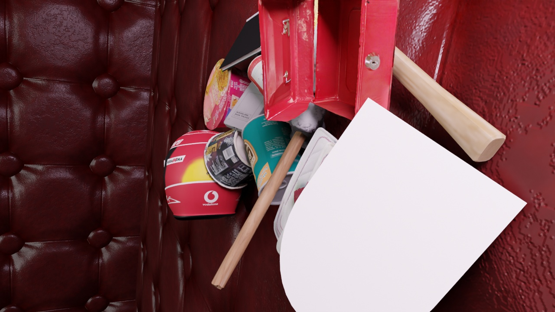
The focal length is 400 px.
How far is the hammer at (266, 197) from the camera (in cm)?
62.1
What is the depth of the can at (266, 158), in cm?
75.0
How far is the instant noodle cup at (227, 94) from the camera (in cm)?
100.6
